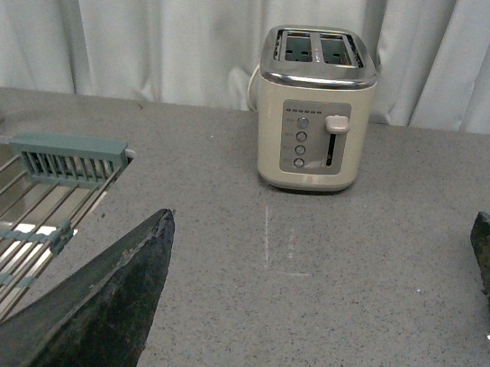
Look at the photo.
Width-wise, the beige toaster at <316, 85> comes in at 14.4cm.
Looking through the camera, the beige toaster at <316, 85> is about 42.4cm away.
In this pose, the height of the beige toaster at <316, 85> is 19.0cm.
